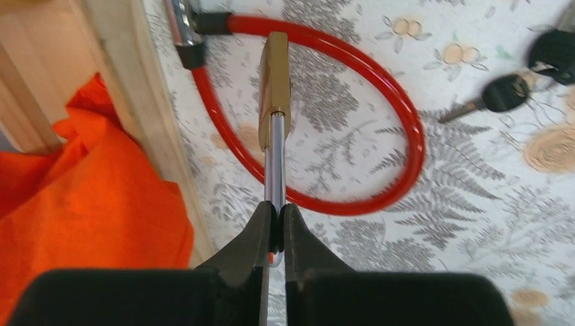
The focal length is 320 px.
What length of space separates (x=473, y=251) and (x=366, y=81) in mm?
194

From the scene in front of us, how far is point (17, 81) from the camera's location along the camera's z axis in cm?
37.7

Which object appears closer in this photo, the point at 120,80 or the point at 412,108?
the point at 412,108

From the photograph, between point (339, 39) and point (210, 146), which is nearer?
point (339, 39)

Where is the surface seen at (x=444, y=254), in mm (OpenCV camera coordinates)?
(154, 90, 313)

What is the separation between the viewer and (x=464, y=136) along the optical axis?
23.2 cm

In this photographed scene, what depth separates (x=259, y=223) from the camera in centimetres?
11.0

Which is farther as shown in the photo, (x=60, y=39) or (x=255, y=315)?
(x=60, y=39)

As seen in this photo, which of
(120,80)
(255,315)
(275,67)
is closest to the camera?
(255,315)

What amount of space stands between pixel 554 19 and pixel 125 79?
29.2cm

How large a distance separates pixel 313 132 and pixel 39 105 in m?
0.366

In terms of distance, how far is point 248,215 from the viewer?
1.303ft

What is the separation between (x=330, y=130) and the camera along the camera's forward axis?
271 mm

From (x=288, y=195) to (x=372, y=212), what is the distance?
3.39 inches

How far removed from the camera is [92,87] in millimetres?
320

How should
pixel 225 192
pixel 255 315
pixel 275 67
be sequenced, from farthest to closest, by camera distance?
pixel 225 192 > pixel 275 67 > pixel 255 315

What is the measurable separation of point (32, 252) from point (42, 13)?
223 mm

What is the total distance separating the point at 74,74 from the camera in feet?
1.116

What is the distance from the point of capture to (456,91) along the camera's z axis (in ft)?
0.704

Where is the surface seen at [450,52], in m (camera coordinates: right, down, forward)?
(0.102, -0.069, 0.201)

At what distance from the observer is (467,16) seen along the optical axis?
0.186m

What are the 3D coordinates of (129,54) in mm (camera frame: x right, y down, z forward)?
(-130, -89, 261)

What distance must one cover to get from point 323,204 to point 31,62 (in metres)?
0.361
